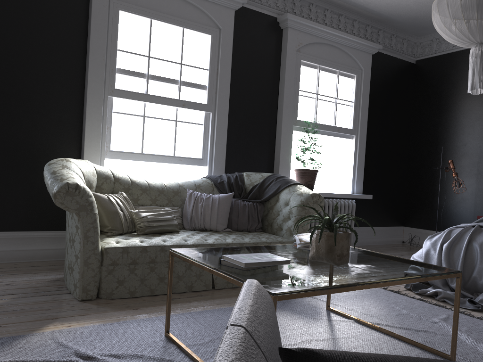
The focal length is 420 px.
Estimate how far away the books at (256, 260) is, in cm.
227.0
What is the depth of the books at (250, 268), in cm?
232.8
